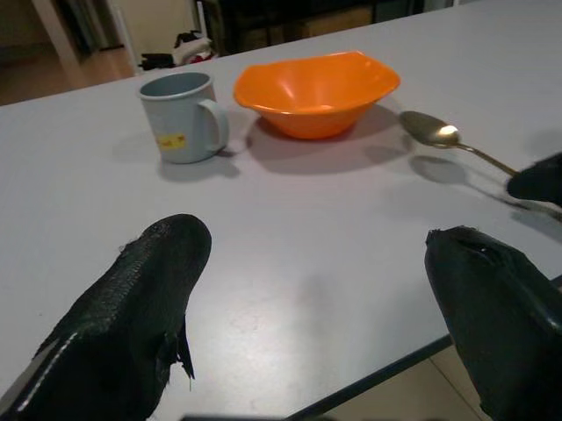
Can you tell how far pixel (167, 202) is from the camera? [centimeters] 34
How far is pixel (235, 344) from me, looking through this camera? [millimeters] 217
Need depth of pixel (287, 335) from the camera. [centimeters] 22
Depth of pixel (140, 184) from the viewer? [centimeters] 37
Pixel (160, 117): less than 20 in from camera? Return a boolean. True
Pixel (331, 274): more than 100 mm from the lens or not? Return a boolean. True
